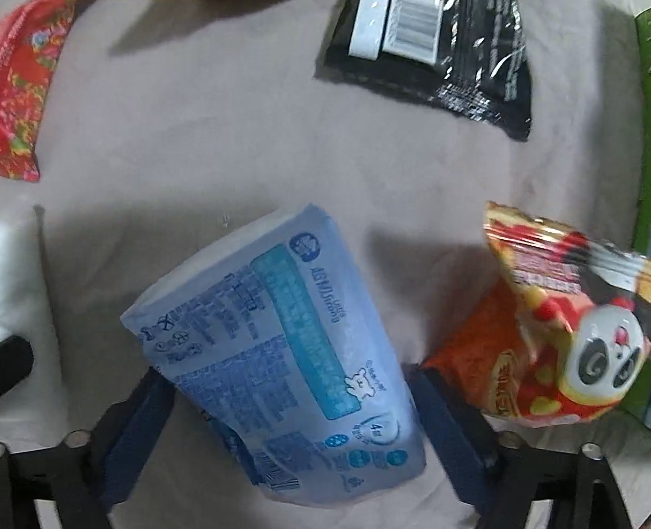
Input: The spot at pixel (84, 507) — depth? Roughly is fine.
Output: 0.04 metres.
Input: Can you measure the spot at pixel (403, 308) to the spot at pixel (517, 179)? Roughly is fine.
Output: 0.07 metres.
Input: Find the distance between the spot at pixel (155, 102) and the spot at pixel (43, 129). Roughly is fine.
Output: 0.07 metres.
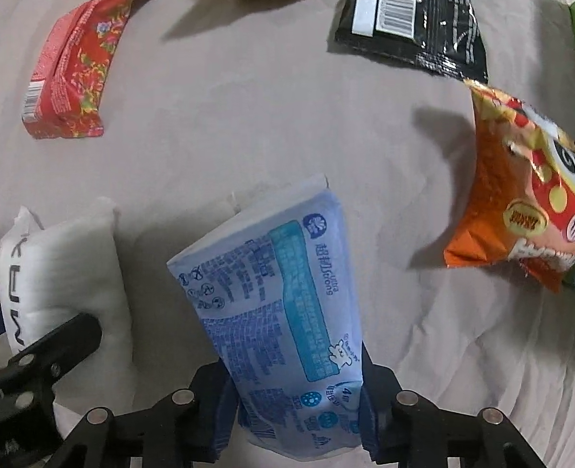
Input: The spot at pixel (238, 121) — depth? Roughly is fine.
Output: 0.10 metres.
Input: Can you measure the spot at pixel (55, 149) to the spot at pixel (180, 176)? Roughly is fine.
Output: 0.08 metres.
Input: Find the distance between the spot at pixel (439, 232) and the spot at pixel (228, 416). Roughly is fine.
Output: 0.09 metres.
